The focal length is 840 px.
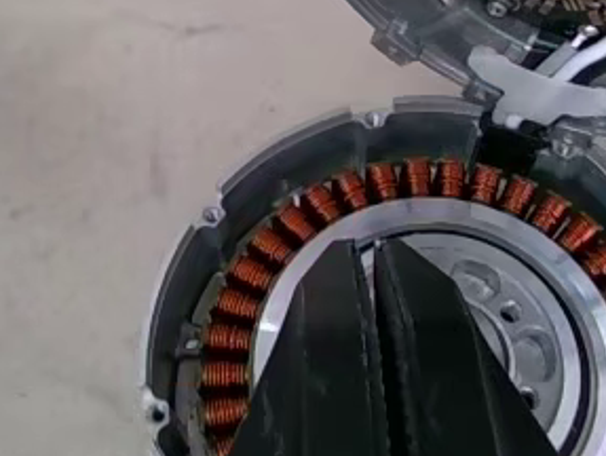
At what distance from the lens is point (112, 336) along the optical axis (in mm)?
158

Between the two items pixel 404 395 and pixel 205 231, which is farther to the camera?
pixel 205 231

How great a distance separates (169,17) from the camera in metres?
0.193

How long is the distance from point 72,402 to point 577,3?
10.9cm

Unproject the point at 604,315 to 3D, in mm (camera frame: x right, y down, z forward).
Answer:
(47, 13, 133)

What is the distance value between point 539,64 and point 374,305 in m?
0.058

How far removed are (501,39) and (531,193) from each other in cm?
3.1

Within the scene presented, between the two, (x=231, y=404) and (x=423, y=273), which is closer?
(x=423, y=273)

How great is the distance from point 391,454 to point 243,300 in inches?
2.67

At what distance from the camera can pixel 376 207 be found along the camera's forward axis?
0.143 meters

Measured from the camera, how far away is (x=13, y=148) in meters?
0.176

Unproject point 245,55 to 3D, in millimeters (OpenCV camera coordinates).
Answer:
(-13, -40, 187)

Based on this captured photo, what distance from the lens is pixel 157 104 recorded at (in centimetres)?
18.1

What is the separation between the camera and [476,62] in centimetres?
13.1

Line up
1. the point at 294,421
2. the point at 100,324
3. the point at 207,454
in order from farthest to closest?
1. the point at 100,324
2. the point at 207,454
3. the point at 294,421

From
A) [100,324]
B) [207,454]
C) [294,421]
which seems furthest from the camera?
[100,324]

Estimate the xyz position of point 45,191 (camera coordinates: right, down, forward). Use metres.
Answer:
(-0.054, -0.008, 0.172)

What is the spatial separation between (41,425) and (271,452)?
94 mm

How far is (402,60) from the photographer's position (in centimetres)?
13.9

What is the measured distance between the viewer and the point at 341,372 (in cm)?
7.5

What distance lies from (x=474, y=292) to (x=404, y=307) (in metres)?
0.054

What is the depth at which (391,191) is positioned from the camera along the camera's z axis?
145 millimetres

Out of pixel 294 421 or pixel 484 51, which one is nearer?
pixel 294 421
